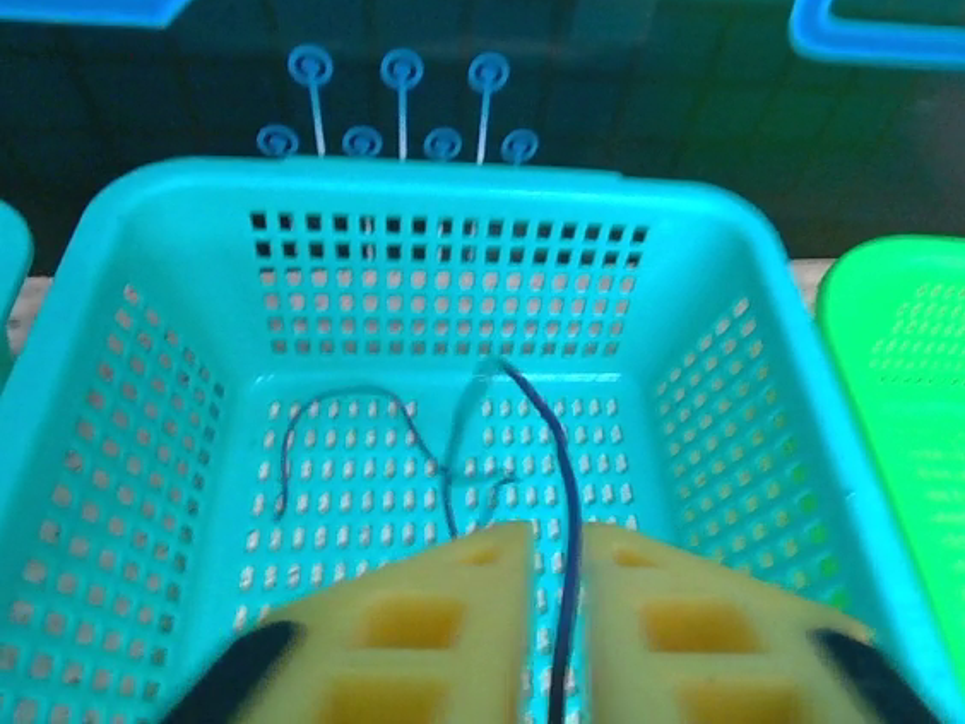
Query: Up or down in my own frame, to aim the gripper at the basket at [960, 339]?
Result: down
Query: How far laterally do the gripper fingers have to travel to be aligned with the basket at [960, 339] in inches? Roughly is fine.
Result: 8 inches to the right
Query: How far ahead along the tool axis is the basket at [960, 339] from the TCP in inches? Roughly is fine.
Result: around 9 inches
